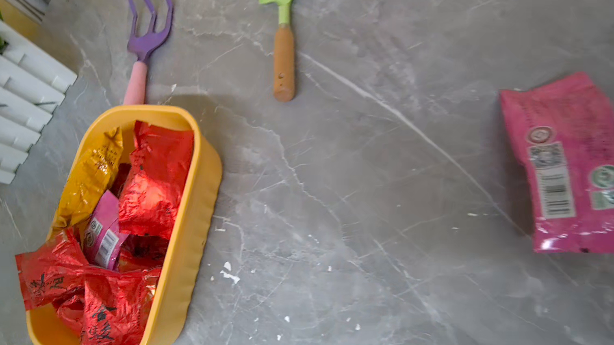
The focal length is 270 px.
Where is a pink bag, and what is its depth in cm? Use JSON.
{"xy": [560, 118], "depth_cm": 20.0}
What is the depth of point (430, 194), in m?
0.24
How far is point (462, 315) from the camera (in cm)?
21.8
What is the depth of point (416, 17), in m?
0.29
